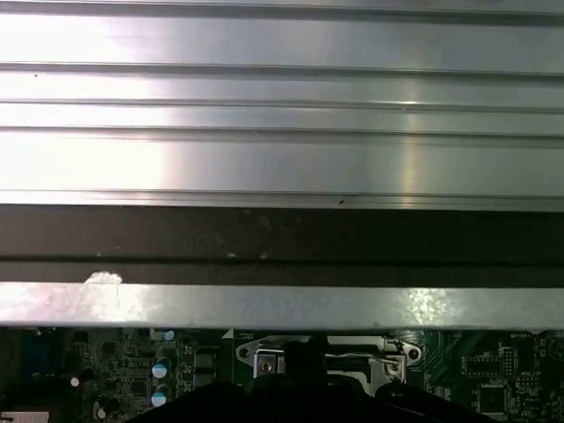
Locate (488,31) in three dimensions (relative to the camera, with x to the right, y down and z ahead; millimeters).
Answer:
(134, -117, 236)

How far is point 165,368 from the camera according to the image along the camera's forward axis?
0.196m

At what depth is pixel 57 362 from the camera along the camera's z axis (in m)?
0.200

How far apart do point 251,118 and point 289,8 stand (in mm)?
77

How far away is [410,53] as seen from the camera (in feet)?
0.778

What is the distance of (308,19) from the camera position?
237mm

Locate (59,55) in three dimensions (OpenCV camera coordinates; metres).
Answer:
(-0.136, -0.095, 0.221)

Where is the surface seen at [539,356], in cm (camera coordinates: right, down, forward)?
(14.9, 8.4, 20.8)

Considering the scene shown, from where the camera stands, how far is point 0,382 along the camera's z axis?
0.175m

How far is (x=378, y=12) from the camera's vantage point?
238 mm

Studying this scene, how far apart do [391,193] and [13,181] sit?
237 mm

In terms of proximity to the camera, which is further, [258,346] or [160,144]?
[160,144]

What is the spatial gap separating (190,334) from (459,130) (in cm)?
20.8

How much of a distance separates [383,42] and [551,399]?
23.7 centimetres

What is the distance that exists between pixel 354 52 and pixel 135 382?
24.0 centimetres

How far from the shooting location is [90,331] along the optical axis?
203 mm

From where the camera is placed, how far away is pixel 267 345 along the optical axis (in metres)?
0.203

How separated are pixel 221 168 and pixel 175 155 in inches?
1.17

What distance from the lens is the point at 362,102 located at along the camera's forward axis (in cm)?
23.7

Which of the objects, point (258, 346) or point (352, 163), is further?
point (352, 163)
